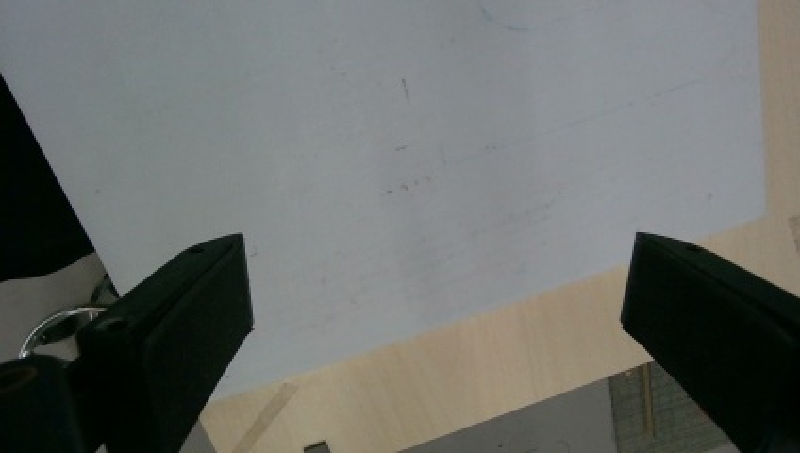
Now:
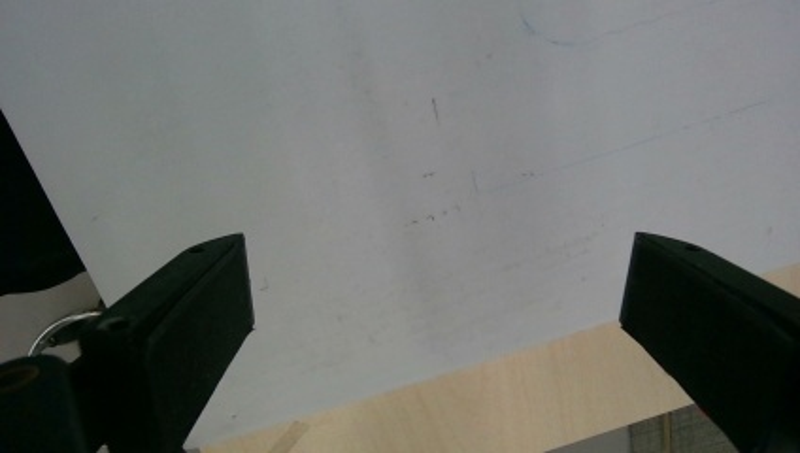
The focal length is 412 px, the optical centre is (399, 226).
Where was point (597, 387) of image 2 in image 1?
[563, 347]
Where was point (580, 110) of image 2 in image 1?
[535, 89]
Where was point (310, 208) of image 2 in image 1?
[294, 180]
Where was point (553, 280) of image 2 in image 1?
[517, 244]
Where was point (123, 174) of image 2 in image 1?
[123, 150]
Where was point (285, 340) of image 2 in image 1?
[274, 303]
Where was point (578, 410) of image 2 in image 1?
[546, 369]
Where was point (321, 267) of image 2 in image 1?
[306, 234]
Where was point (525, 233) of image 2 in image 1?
[490, 201]
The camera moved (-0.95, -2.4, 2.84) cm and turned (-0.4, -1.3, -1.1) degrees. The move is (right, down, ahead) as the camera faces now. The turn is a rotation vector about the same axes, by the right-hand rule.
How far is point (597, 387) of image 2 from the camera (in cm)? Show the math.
Same point in image 1: (563, 347)
Lens distortion: small
Without the rotation = (563, 347) rotated by (0.4, 1.3, 1.1) degrees = (571, 348)
Parallax in y = 348 - 387 = -39 px
Pixels from centre = 348 - 226 = 122 px
Depth = (focal length * move down - pixels from centre * move ahead) / parallax = (412 * (-2.4) - 122 * 2.84) / (-39) = (-988.8 - 346.48) / (-39) = -1335.28 / (-39) = 34.2 cm
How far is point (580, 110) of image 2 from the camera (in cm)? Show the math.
Same point in image 1: (535, 89)
Lens distortion: small
Without the rotation = (535, 89) rotated by (0.4, 1.3, 1.1) degrees = (548, 87)
Parallax in x = 548 - 580 = -32 px
Pixels from centre = 548 - 399 = 149 px
Depth = (focal length * move right - pixels from centre * move ahead) / parallax = (412 * (-0.95) - 149 * 2.84) / (-32) = (-391.4 - 423.16) / (-32) = -814.56 / (-32) = 25.5 cm
